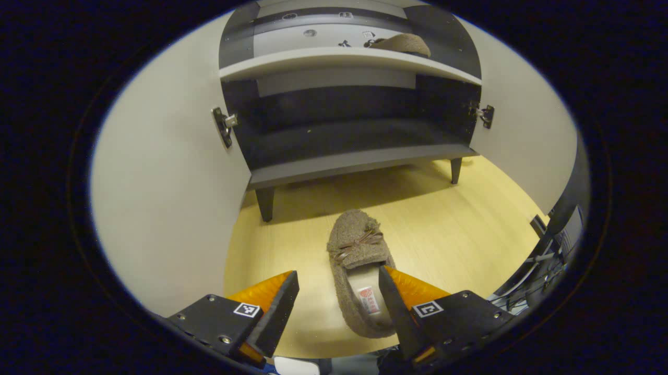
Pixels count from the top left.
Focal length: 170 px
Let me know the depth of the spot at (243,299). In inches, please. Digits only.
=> 2.6
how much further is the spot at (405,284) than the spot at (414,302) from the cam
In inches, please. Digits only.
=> 1.0
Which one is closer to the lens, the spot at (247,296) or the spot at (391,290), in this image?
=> spot at (247,296)
